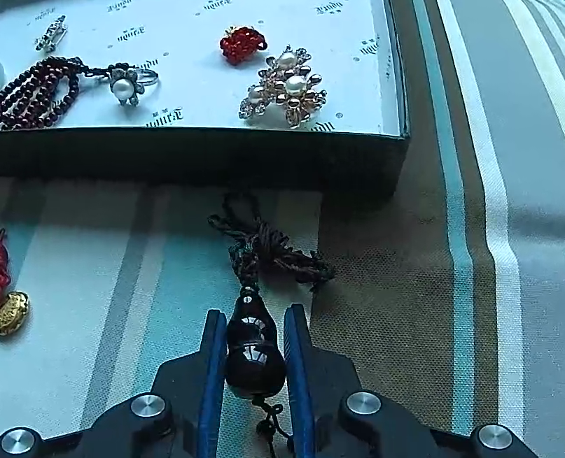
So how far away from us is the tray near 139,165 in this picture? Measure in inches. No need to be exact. 7 in
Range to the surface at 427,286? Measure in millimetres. 148 mm
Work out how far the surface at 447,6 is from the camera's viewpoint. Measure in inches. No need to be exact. 10 in
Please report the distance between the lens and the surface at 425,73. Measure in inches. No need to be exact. 8 in
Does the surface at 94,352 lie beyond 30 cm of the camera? Nope
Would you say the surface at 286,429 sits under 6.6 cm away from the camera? Nope
